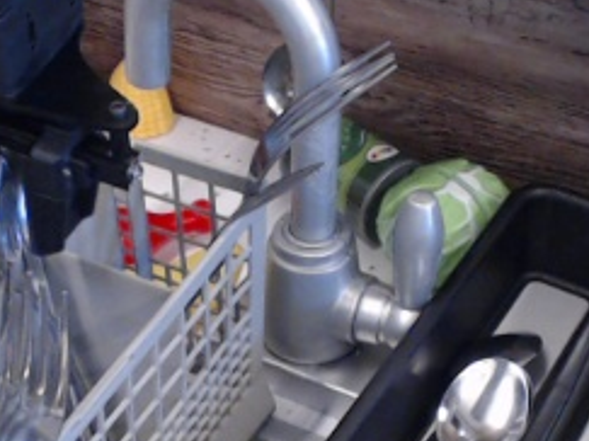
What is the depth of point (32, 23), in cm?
45.2
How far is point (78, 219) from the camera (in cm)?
51.1
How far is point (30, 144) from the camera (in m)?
0.47
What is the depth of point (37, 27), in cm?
45.5
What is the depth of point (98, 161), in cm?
46.8
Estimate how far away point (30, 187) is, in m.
0.48
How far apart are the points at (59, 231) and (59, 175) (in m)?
0.03
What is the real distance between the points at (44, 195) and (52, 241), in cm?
2.3
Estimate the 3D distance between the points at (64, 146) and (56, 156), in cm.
0.4
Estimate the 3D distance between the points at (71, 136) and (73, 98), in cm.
1.3
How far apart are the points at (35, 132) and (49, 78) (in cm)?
2.0
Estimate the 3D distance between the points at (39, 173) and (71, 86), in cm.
3.0
